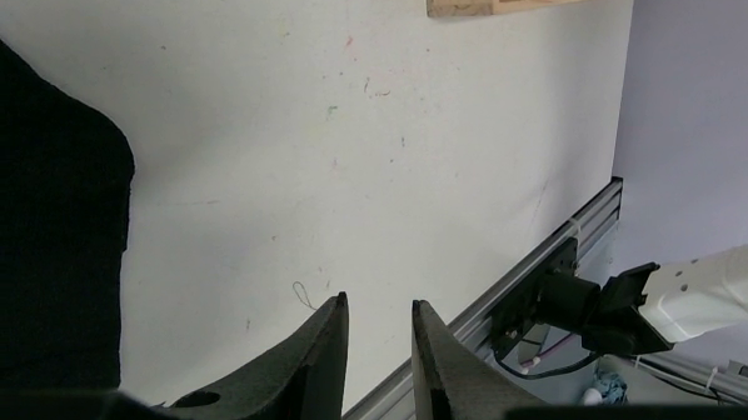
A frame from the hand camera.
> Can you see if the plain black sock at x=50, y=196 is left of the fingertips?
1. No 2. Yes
2
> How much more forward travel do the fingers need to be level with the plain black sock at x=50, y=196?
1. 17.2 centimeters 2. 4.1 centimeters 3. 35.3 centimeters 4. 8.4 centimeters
2
